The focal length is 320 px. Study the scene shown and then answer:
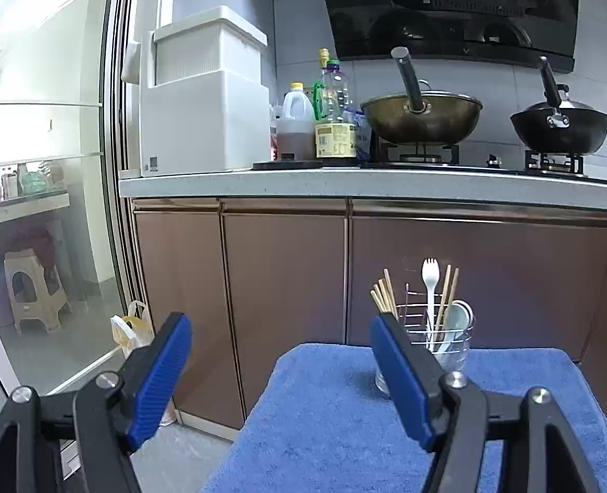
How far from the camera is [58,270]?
0.73 metres

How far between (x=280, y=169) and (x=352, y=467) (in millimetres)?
529

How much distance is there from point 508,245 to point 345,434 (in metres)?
0.41

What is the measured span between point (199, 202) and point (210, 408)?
0.60 meters

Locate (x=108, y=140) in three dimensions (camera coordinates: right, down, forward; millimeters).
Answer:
(-603, -324, 817)

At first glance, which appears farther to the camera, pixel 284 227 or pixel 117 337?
pixel 117 337

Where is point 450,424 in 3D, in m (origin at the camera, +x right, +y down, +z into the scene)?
(0.037, 0.045, 0.065)

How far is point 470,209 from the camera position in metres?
0.49

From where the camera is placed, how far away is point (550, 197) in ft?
1.42

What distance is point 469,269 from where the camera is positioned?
520 millimetres

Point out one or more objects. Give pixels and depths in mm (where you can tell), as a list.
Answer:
- white box [203, 104]: 580 mm
- glass sliding door [1, 140]
- white fork [430, 282]: 480 mm
- blue towel [338, 441]: 385 mm

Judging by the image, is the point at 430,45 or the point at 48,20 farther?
the point at 430,45

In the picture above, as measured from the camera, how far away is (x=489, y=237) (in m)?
0.49

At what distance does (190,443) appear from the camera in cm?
84.8

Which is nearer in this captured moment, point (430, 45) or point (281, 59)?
point (430, 45)

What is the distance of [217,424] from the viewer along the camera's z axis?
842 mm

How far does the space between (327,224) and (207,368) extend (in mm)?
506

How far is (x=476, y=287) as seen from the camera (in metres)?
0.53
